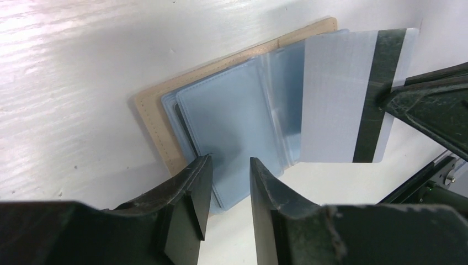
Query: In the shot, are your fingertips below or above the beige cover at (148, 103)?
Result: In the shot, the fingertips are below the beige cover at (148, 103).
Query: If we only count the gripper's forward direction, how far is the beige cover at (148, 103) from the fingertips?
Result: Around 1.8 cm to go.
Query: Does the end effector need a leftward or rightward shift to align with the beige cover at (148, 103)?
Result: left
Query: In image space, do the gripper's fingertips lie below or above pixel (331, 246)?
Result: The gripper's fingertips appear above pixel (331, 246) in the picture.
